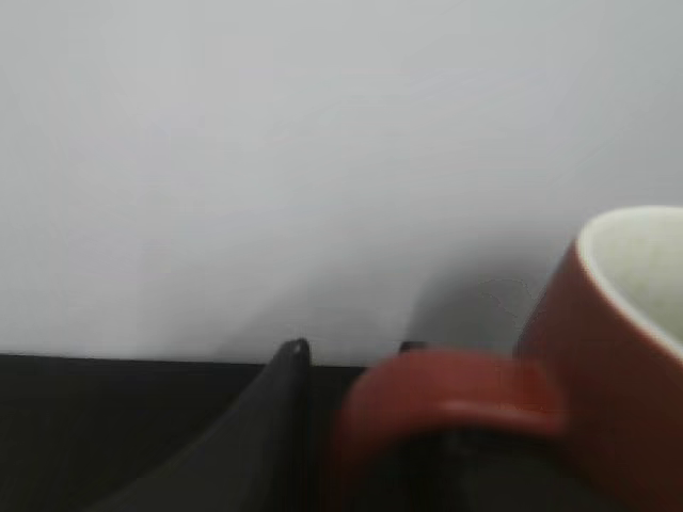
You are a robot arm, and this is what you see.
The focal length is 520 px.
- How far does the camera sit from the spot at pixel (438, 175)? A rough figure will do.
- About 6 inches
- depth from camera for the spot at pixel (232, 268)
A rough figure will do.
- About 7 inches
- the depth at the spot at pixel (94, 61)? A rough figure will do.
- About 6 inches
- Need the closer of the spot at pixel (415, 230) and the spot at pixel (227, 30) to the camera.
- The spot at pixel (227, 30)
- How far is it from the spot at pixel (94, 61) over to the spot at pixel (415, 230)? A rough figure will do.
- About 4 inches
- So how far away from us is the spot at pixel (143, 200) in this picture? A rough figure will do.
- About 6 inches
